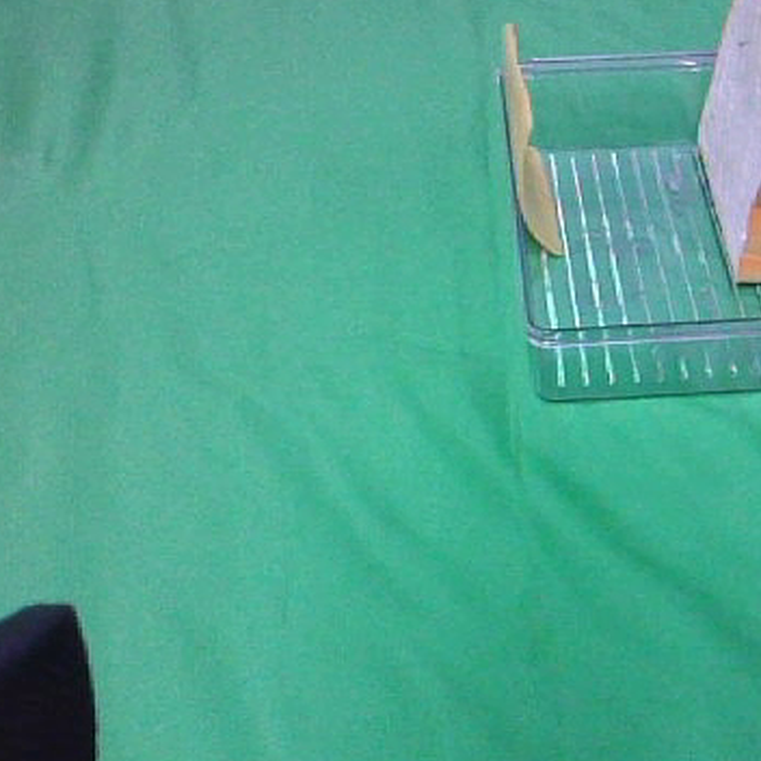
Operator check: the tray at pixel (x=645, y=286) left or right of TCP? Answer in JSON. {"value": "right"}
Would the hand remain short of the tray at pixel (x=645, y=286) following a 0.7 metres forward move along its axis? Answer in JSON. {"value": false}
